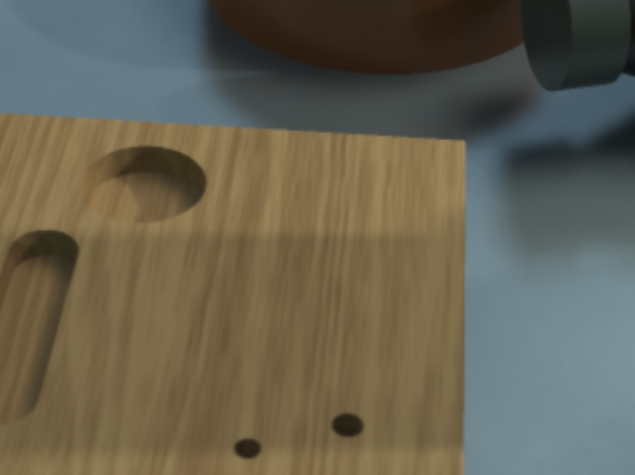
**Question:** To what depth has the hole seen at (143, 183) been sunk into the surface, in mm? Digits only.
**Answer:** 7

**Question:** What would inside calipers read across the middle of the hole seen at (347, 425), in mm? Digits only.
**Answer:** 6

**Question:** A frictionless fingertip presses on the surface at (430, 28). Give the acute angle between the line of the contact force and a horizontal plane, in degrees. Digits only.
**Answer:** 0

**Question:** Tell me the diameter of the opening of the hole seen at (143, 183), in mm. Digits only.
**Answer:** 25

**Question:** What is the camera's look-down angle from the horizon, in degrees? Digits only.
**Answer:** 39

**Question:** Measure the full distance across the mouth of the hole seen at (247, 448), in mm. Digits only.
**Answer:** 5

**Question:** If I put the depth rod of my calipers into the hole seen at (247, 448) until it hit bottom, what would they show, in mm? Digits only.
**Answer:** 4

